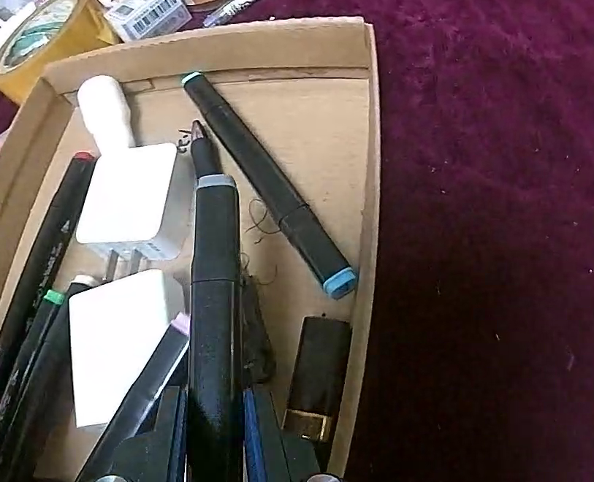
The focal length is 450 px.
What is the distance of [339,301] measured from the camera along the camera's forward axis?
0.573ft

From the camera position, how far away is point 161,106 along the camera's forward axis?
0.242 metres

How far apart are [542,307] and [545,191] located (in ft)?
0.166

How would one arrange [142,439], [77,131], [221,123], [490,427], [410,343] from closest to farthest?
[142,439] < [490,427] < [410,343] < [221,123] < [77,131]

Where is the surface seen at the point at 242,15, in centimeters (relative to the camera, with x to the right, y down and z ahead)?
(-3.0, -15.4, 27.7)

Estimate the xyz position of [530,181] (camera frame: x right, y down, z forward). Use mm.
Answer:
(103, -28, 177)

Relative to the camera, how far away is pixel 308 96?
0.725 ft

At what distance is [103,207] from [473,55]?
7.98 inches

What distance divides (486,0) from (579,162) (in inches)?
4.72

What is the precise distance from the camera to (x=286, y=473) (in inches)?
3.15

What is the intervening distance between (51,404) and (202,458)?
112 mm

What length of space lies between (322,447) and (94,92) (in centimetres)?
21.7

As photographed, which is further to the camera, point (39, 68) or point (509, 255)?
point (39, 68)

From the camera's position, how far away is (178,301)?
17.1cm

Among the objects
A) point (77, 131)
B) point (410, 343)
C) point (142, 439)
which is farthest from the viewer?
point (77, 131)

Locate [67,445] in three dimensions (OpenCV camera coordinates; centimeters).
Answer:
(-10.2, 9.3, 16.8)

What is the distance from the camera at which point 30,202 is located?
0.236 meters

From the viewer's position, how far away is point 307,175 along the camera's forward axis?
0.663ft

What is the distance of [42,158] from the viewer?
24.5 centimetres

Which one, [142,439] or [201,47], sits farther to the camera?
[201,47]

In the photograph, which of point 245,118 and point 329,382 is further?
point 245,118

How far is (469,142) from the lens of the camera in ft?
0.630

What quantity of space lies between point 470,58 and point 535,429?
0.176 meters
